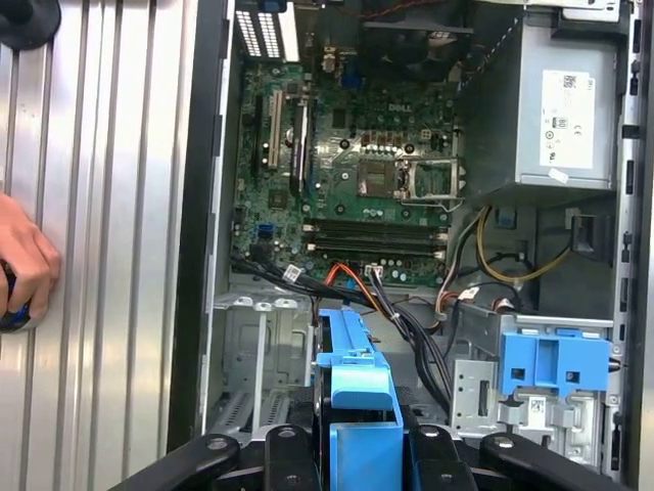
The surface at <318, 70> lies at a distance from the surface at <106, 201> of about 291 millimetres.
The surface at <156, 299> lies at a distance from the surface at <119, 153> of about 179 millimetres.
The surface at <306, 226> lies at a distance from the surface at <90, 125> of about 291 millimetres.
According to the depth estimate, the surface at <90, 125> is 481 millimetres from the camera.
